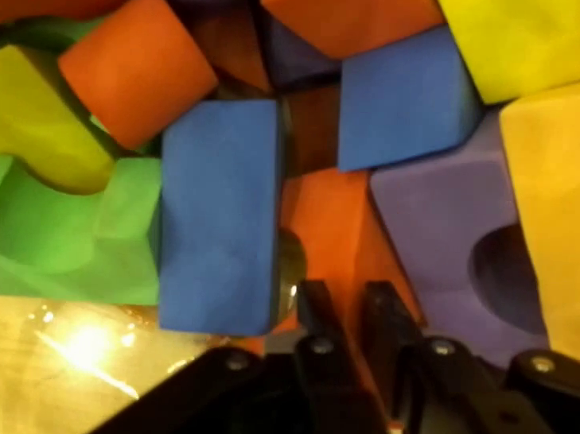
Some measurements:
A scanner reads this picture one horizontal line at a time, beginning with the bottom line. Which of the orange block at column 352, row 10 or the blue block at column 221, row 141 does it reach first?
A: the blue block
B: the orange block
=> A
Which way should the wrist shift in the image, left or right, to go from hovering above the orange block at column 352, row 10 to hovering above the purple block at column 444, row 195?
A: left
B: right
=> B
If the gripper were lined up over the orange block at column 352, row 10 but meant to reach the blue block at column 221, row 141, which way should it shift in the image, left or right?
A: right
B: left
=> B
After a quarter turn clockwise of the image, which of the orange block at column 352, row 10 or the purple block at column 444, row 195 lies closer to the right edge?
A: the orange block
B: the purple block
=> A
